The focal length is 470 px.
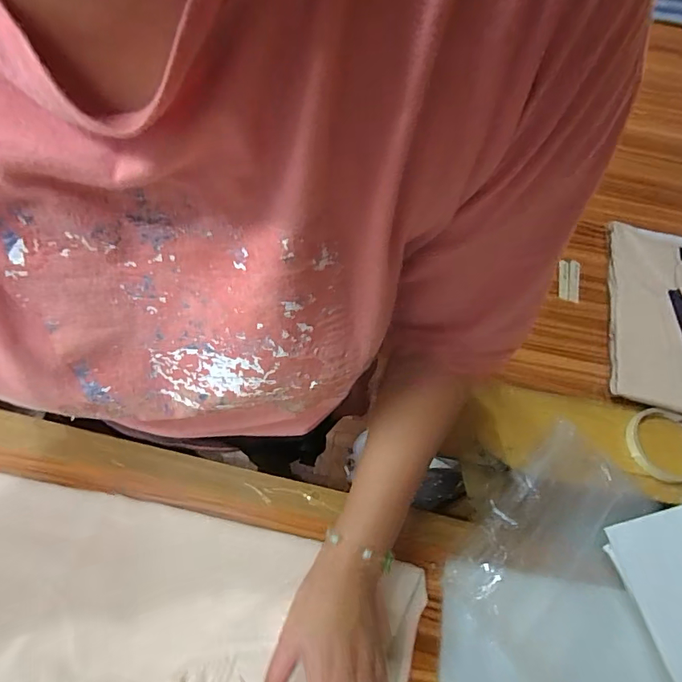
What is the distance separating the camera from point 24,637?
1.209ft

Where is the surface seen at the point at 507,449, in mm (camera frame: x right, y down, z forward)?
(178, 119, 497)

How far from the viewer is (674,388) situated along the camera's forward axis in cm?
52.2

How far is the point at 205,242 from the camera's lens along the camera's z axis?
0.668ft

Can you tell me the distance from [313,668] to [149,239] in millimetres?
288

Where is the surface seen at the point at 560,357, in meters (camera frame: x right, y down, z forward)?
(0.262, 0.023, 0.563)

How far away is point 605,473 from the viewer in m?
0.49

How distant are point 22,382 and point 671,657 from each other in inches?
21.72

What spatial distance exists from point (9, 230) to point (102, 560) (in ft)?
1.11

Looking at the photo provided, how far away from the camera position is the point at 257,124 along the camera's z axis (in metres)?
0.16

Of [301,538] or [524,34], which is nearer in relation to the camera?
[524,34]

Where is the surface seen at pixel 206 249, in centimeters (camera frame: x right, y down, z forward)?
(-5.9, -3.9, 20.6)

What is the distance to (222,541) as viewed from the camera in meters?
0.42

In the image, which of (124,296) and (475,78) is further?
(124,296)

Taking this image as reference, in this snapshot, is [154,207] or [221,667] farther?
[221,667]

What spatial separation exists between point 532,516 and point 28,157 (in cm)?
47.8

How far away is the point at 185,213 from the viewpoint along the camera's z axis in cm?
19.4

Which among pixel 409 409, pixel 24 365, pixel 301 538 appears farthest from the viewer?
pixel 301 538

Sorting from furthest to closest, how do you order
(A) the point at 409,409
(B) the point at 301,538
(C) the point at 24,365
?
(B) the point at 301,538, (A) the point at 409,409, (C) the point at 24,365

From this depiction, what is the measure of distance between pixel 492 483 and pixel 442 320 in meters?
0.23

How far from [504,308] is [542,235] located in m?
0.06

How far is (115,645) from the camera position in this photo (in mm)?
372

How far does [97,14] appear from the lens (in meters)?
0.14
